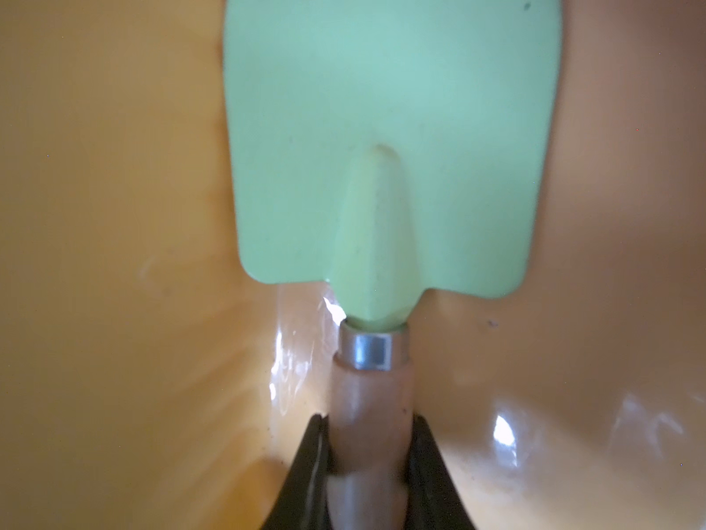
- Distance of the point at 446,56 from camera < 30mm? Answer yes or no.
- No
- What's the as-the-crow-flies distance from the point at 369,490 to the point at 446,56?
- ~97mm
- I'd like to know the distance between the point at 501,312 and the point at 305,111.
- Around 67mm, point to point.
